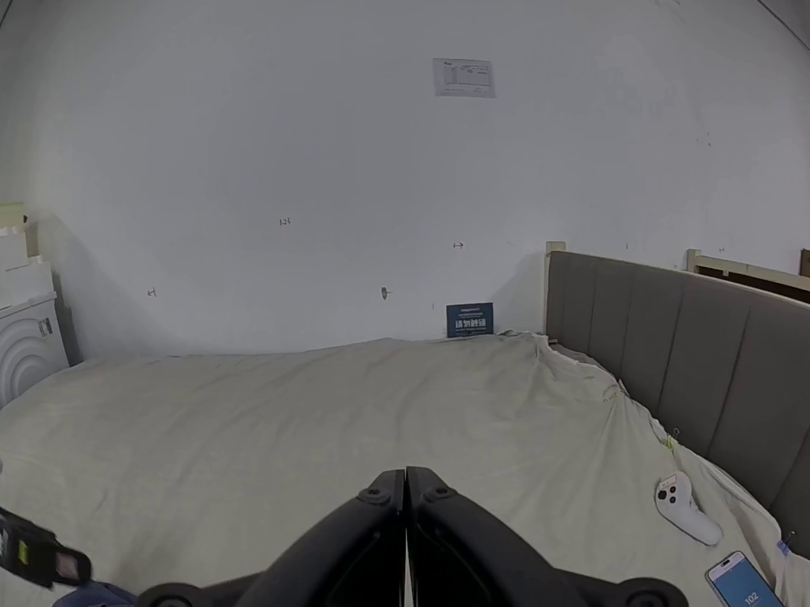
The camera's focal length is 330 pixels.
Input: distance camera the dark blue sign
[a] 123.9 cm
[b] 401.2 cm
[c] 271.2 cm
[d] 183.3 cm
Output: [a] 123.9 cm
